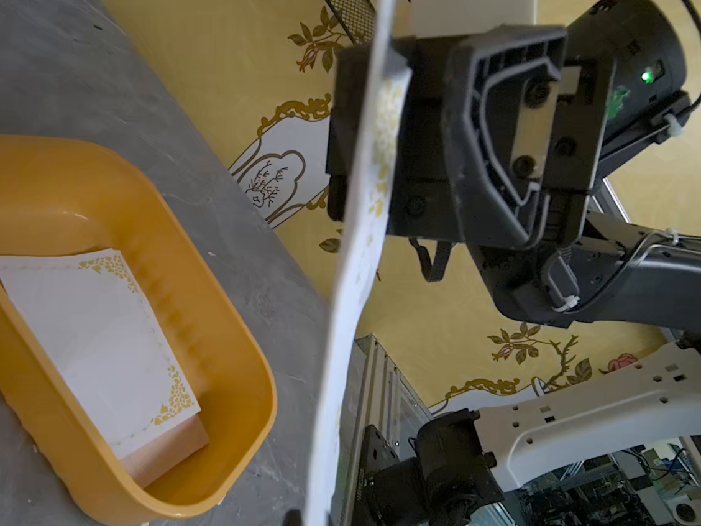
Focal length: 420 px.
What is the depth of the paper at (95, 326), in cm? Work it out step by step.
Physical size ≈ 14.3 cm
Edges: (54, 257), (161, 436)
Size in pixels = √((161 - 54)² + (436 - 257)²) = 209 px
Distance from the camera = focal length × physical size / size in pixels = 420 × 14.3 / 209 = 28.7 cm
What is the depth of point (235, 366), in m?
0.35
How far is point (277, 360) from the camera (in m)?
0.48
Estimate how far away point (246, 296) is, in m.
0.49
